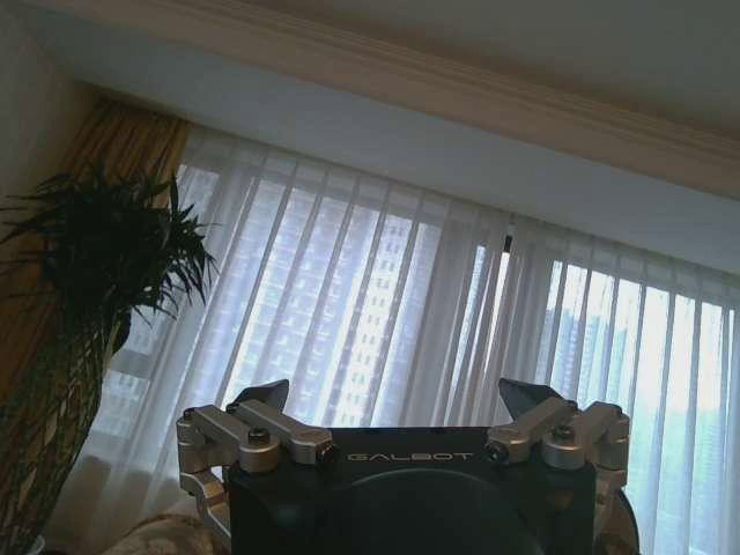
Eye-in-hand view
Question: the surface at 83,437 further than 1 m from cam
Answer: Yes

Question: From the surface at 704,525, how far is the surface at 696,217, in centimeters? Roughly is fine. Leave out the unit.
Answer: 165

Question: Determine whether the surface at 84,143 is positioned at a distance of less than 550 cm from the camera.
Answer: Yes

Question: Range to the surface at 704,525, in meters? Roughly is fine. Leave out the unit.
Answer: 2.40

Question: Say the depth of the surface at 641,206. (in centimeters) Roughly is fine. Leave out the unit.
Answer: 209

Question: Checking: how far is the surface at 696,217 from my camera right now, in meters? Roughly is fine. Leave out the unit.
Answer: 2.05

